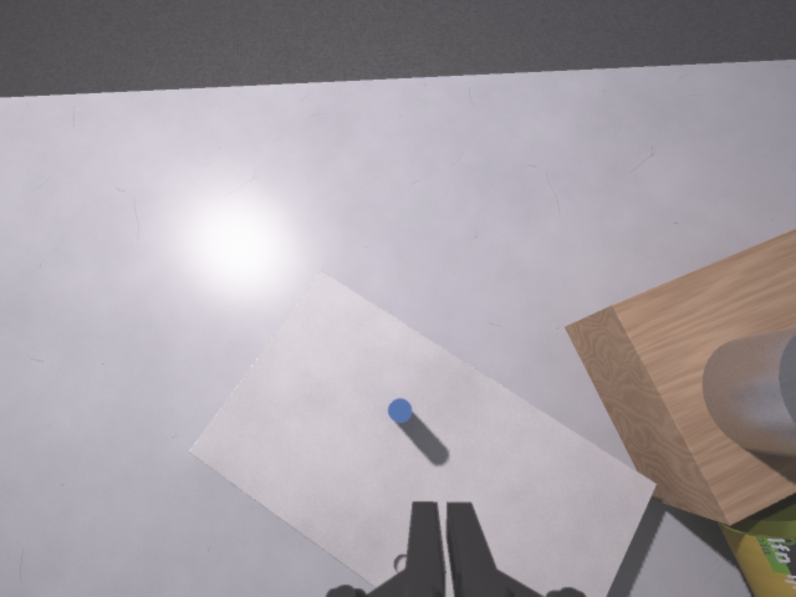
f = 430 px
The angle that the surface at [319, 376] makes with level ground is 0 deg.
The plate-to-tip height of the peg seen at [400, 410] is 33 millimetres.
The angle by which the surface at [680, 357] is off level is 0 deg.
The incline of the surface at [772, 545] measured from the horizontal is 66 deg.
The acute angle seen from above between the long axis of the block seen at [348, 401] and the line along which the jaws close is 33 deg.
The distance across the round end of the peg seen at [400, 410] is 9 millimetres.
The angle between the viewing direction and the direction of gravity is 14 deg.
